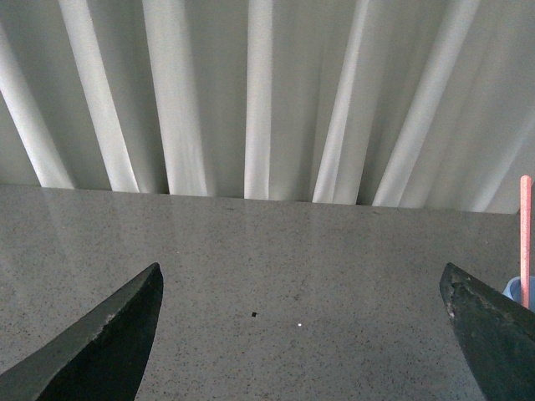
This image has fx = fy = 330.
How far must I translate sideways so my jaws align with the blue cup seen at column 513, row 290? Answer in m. Right by 0.253 metres
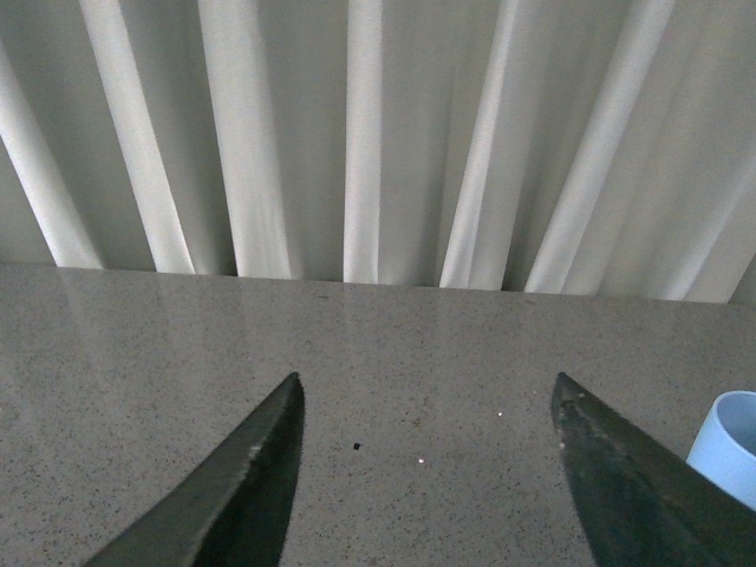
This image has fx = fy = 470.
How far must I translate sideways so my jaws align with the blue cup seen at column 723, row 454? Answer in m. Right by 0.224 metres
